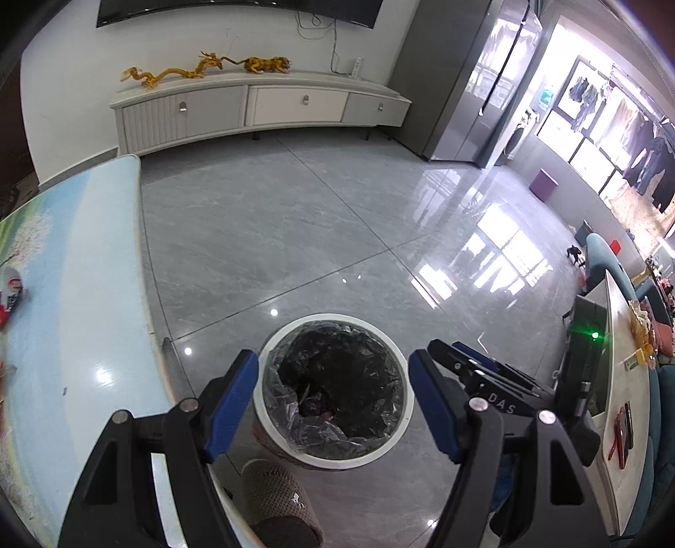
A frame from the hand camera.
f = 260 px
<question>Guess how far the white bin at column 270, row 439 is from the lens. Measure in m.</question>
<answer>That's 0.298 m.</answer>
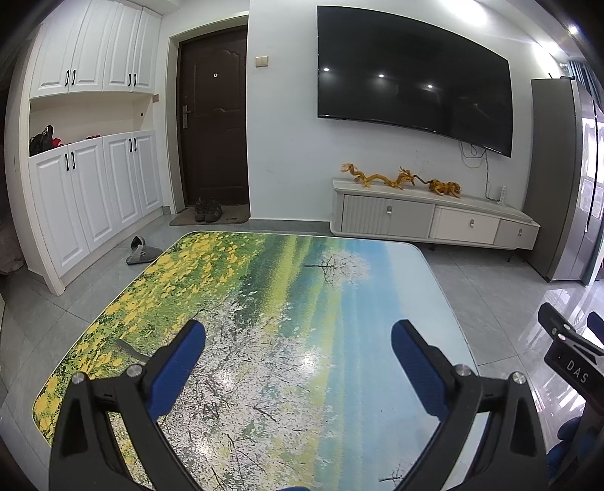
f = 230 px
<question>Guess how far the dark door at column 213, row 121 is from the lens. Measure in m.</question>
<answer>That's 1.947 m.</answer>
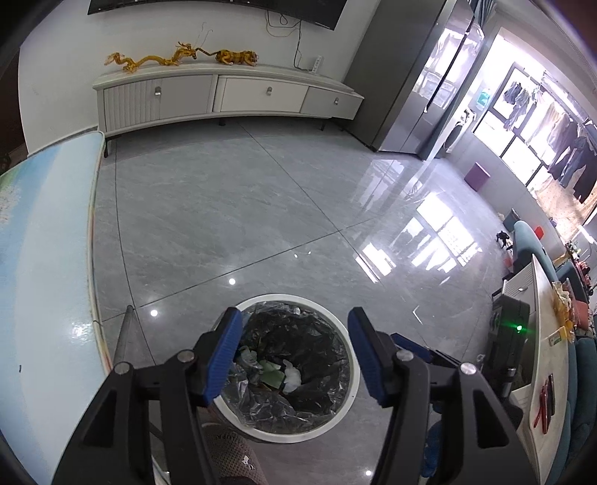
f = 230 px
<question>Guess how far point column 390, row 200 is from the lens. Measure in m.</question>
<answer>That's 1.301 m.</answer>
